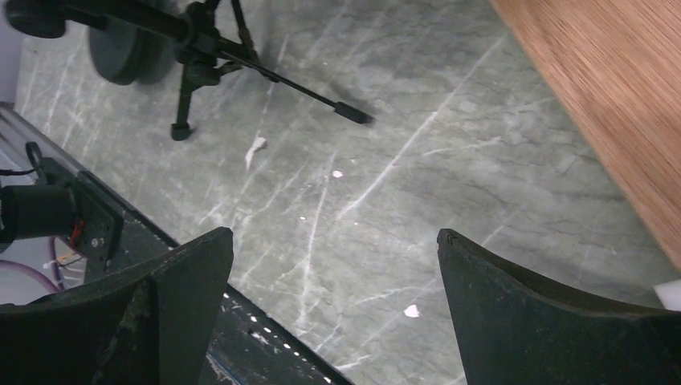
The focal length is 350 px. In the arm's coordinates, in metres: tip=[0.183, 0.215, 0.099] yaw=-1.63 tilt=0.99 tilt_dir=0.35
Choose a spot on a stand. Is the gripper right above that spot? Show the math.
Stand: at (36, 16)
Where the gripper would land: (409, 220)
Error right in the picture ≈ -0.122 m
Error up in the picture ≈ 0.099 m
Picture right, in the arm's axes = (cos(yaw), sin(yaw)) = (cos(-1.63), sin(-1.63)) = (-0.059, -0.998)
Picture up, in the arm's axes = (-sin(yaw), cos(yaw)) = (0.998, -0.059)
Move = error right × picture right + error up × picture up = -0.122 × (-0.059, -0.998) + 0.099 × (0.998, -0.059) = (0.106, 0.116) m
Target = tip + move = (0.183, 0.215) + (0.106, 0.116) = (0.289, 0.331) m
Length of the move = √(0.106² + 0.116²) = 0.157 m
Lined up (within 0.02 m)? 0.157 ≥ 0.02, so no
